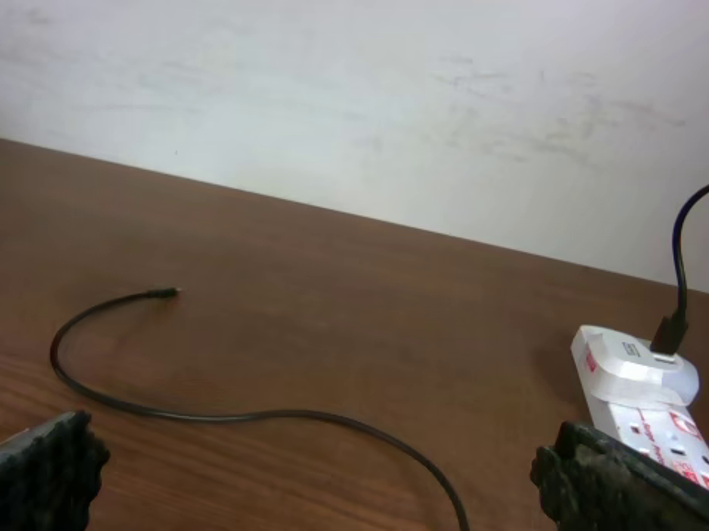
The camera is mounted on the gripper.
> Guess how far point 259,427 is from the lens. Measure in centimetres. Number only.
30.6
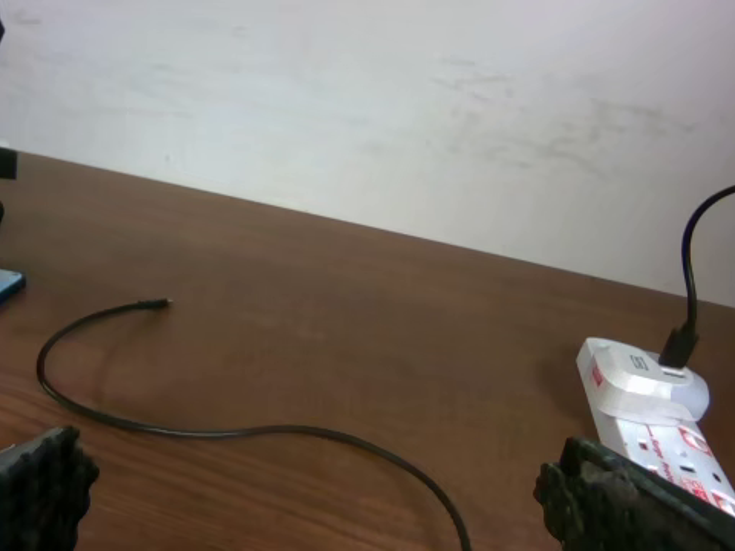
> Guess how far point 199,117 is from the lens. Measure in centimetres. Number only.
60.3
